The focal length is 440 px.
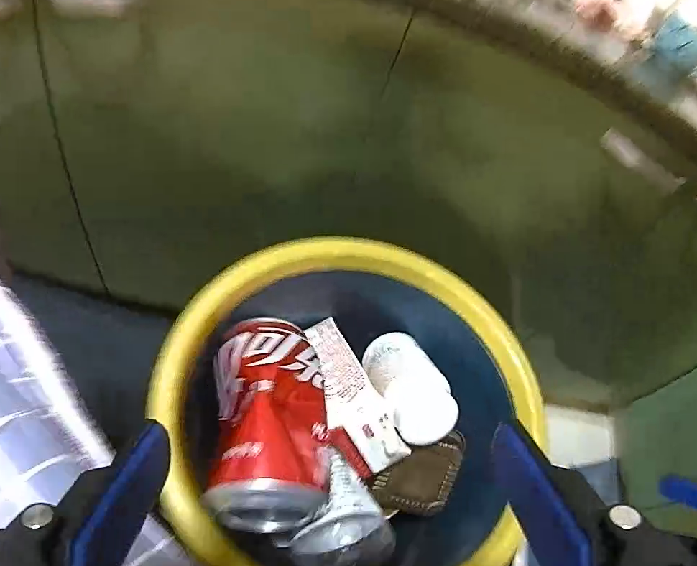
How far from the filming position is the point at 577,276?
2.025 feet

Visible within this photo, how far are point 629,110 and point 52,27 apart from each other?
0.64 meters

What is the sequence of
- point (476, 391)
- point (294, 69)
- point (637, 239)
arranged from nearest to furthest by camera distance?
point (476, 391)
point (294, 69)
point (637, 239)

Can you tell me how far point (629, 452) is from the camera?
95.3cm

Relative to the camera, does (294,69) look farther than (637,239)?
No

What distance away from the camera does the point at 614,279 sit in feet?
2.00

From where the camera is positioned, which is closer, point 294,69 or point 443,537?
point 443,537

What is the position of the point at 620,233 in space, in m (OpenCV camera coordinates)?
(0.378, -0.073, 0.529)

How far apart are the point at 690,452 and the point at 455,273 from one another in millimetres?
748

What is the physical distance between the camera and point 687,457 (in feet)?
2.42

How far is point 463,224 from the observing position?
566 mm

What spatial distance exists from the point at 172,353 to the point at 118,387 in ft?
2.18

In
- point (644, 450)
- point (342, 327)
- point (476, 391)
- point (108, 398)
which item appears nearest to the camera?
point (476, 391)

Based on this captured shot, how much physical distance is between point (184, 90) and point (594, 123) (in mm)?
449

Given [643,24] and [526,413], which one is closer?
[526,413]

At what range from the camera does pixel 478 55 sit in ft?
1.21

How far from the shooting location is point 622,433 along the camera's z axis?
1.01m

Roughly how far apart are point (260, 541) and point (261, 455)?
0.218 ft

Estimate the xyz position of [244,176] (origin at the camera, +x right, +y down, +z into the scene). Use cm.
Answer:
(-13.0, -13.6, 53.8)

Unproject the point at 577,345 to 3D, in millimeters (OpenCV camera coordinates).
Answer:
(456, 119, 790)

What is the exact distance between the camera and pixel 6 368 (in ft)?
0.51

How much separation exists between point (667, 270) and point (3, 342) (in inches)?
31.01

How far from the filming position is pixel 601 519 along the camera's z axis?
0.213ft
